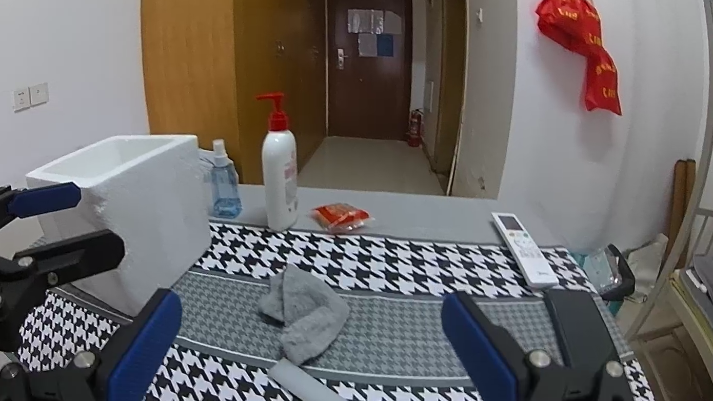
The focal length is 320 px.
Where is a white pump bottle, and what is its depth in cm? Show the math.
Location: (281, 170)
Edges: (275, 92), (284, 230)
Span in the image = √((284 - 275)² + (230 - 92)²) = 138 px
Actual span ≈ 20.0 cm
Distance from the camera = focal length × actual span / span in the image = 320 × 20.0 / 138 = 46.4 cm
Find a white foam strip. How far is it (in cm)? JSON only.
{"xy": [326, 399], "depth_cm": 21.3}
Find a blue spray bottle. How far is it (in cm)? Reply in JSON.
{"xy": [224, 183], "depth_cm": 49.6}
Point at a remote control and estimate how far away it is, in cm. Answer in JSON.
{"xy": [523, 250], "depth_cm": 36.4}
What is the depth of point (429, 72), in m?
3.088
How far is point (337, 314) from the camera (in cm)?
29.5
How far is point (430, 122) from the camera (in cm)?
310.3
